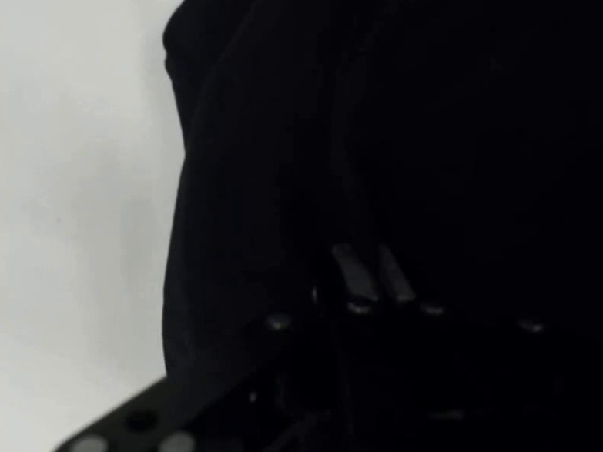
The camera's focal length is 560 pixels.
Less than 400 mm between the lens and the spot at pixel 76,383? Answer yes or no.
yes
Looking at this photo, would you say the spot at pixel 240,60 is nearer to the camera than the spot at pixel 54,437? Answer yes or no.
yes
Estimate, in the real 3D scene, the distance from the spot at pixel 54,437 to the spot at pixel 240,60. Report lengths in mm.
approx. 216 mm
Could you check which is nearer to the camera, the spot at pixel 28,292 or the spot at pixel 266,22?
the spot at pixel 266,22
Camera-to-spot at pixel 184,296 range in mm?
approx. 201 mm
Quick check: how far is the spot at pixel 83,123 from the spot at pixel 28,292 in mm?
approx. 86 mm
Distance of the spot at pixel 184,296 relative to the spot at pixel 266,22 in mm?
approx. 98 mm
